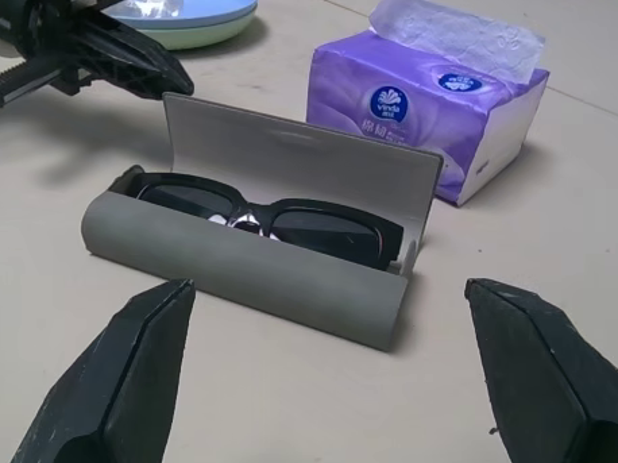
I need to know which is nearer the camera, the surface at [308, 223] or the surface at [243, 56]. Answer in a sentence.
Of the surface at [308, 223] and the surface at [243, 56], the one in front from the camera's view is the surface at [308, 223].

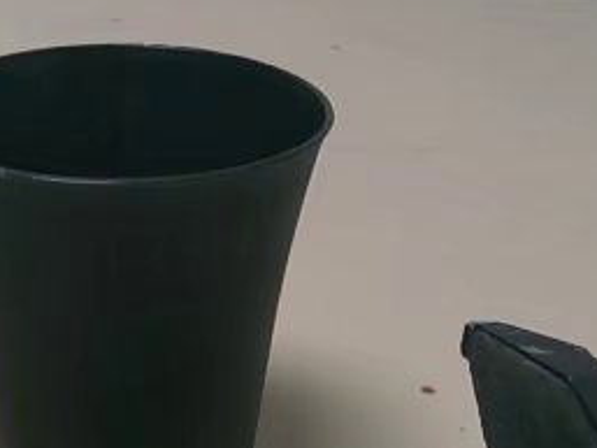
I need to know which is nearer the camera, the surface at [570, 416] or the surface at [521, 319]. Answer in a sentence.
Of the surface at [570, 416] and the surface at [521, 319], the one in front from the camera's view is the surface at [570, 416].

